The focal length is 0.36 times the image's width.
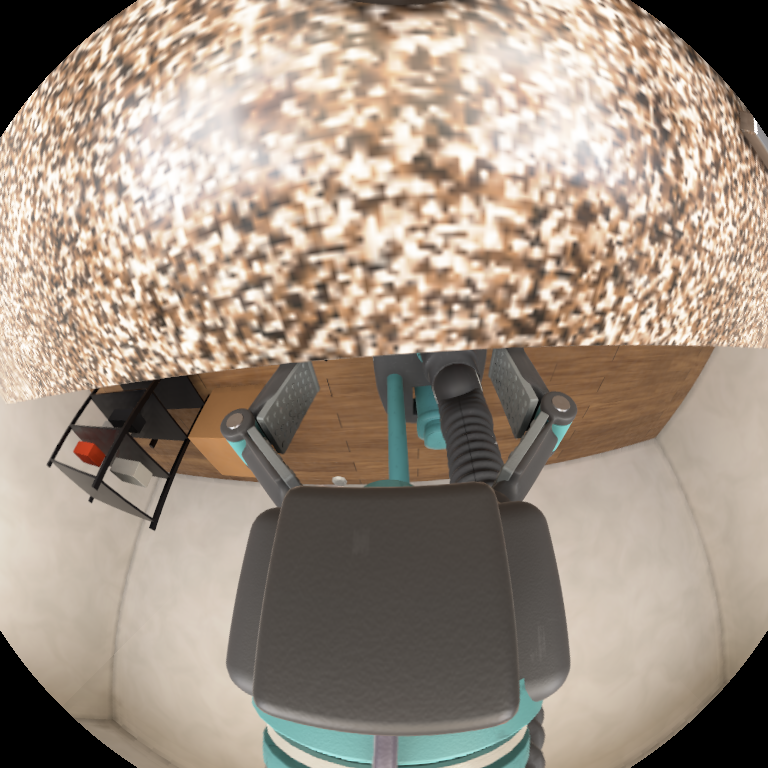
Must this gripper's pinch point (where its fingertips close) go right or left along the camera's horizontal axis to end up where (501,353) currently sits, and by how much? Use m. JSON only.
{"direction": "right", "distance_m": 0.046}

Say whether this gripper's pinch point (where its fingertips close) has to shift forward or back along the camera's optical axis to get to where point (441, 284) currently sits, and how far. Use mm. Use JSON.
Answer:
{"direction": "back", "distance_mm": 41}

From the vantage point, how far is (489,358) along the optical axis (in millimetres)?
1243

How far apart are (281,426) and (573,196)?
14.7 cm

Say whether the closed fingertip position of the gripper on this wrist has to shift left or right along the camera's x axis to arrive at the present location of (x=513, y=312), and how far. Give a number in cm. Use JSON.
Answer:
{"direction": "right", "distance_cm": 4.7}

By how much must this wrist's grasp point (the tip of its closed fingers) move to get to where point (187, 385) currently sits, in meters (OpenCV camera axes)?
(-1.073, 0.020, 1.093)

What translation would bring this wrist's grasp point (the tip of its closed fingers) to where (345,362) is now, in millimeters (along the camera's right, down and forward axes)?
(-185, -87, 1124)

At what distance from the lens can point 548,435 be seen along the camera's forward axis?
0.276 ft

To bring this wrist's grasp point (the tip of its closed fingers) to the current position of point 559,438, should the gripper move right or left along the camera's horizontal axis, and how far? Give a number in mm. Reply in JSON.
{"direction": "right", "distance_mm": 60}

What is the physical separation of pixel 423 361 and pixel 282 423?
25.16 inches

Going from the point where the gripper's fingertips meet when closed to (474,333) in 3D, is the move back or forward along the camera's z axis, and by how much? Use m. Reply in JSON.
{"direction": "back", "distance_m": 0.026}

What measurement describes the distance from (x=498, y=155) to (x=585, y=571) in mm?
2349

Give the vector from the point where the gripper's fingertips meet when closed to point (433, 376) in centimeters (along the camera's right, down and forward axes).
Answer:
(11.9, -0.7, 55.7)

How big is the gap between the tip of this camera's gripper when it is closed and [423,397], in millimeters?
776

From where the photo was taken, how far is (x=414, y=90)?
0.048 meters

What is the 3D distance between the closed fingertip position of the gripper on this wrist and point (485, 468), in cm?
33.1

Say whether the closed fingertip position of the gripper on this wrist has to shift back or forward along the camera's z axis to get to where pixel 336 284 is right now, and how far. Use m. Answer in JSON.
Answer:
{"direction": "back", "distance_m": 0.041}

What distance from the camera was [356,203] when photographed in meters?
0.075

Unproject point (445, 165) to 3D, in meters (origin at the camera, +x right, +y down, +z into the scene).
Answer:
(0.019, -0.068, 0.066)

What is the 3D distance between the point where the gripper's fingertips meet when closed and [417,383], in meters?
0.771
